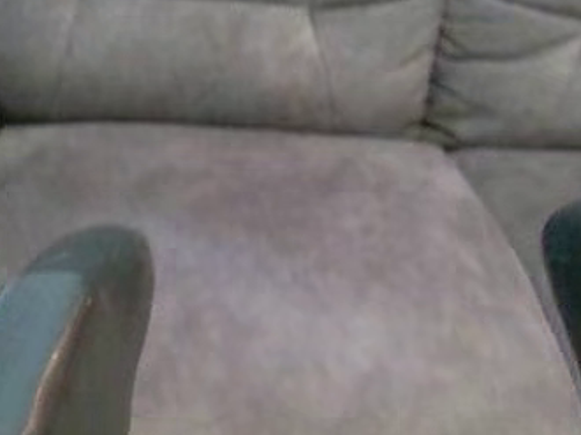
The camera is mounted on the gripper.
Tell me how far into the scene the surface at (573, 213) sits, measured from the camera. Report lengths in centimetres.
About 9.4 cm
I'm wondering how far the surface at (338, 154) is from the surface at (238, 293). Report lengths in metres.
About 0.250 m
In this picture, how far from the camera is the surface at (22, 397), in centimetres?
About 5.6 cm
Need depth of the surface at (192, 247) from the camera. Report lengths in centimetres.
About 51.7 cm
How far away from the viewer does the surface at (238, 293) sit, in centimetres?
About 48.1 cm
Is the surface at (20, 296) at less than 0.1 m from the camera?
Yes
